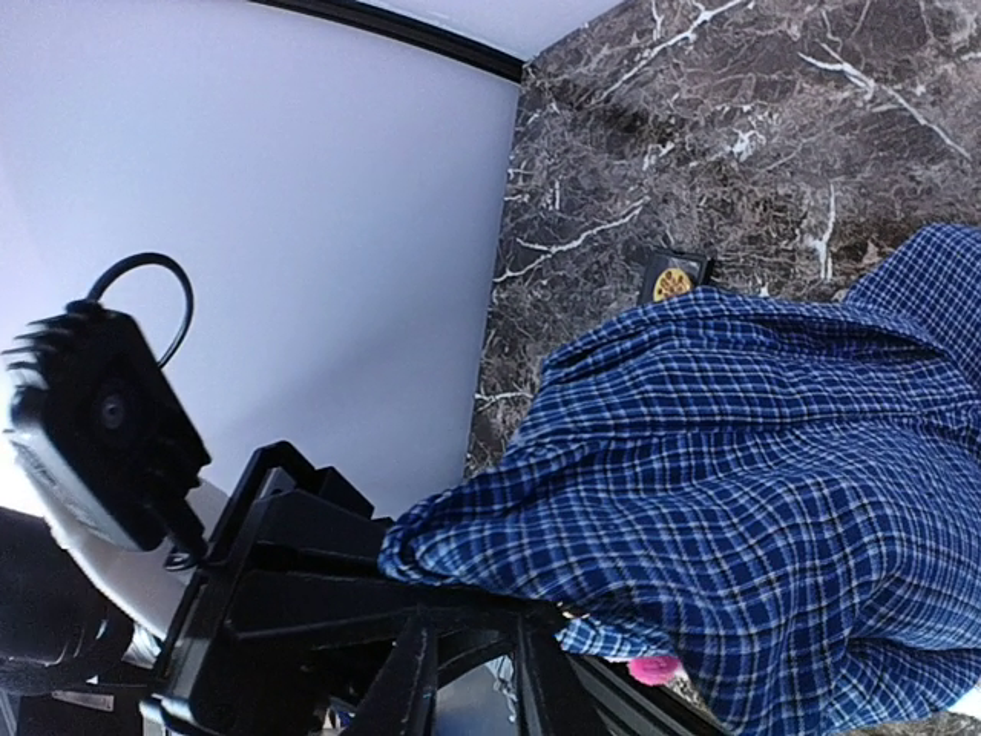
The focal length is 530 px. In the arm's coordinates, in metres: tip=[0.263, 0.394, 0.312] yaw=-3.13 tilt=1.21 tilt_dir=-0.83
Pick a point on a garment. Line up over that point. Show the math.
Garment: at (741, 476)
Where the gripper would land: (908, 532)
Offset right in the image: about 0.018 m (measured in the arm's xy plane; from this camera angle, the point appears left of the landing spot)
Offset up in the image: about 0.032 m
Image right, in the arm's axes = (cos(yaw), sin(yaw)) = (cos(-3.13), sin(-3.13)) = (-1.000, -0.012)
Image up, in the arm's axes = (-sin(yaw), cos(yaw)) = (0.012, -1.000)
Move = offset right * image right + offset up * image up = 0.018 * (-1.000, -0.012) + 0.032 * (0.012, -1.000) = (-0.018, -0.032) m
New position = tip + move = (0.263, 0.394) + (-0.018, -0.032) = (0.245, 0.362) m
Distance to move = sqrt((-0.018)^2 + (-0.032)^2) = 0.037 m
Lined up to begin with (within 0.02 m)? 0.037 >= 0.02, so no
